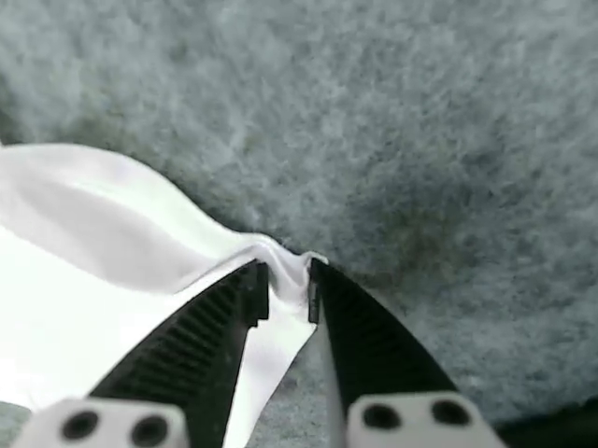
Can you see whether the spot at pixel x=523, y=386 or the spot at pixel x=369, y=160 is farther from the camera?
The spot at pixel x=523, y=386

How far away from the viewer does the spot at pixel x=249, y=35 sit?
Roughly 8 cm

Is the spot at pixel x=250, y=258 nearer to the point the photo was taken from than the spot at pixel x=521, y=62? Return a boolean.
False

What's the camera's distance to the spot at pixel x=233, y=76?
Roughly 9 cm

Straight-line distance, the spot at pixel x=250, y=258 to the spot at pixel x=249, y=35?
Roughly 6 cm

